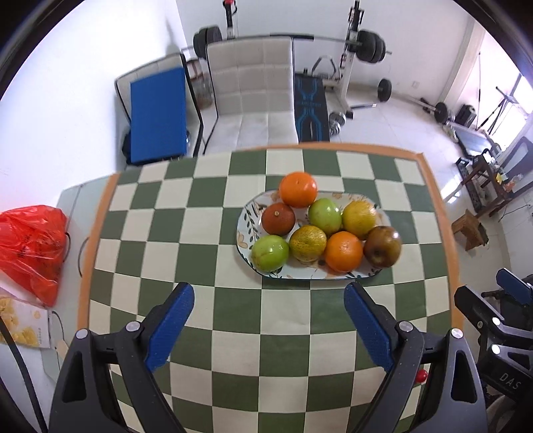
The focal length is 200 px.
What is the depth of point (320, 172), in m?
0.41
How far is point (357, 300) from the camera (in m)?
0.10
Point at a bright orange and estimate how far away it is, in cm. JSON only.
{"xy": [298, 190], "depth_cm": 31.5}
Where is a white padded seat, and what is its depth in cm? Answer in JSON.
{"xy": [250, 71], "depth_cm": 76.0}
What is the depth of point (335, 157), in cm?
43.2
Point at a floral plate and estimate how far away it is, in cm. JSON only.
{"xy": [250, 229], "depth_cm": 35.6}
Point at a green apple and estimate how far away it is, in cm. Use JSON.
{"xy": [270, 250], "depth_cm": 29.5}
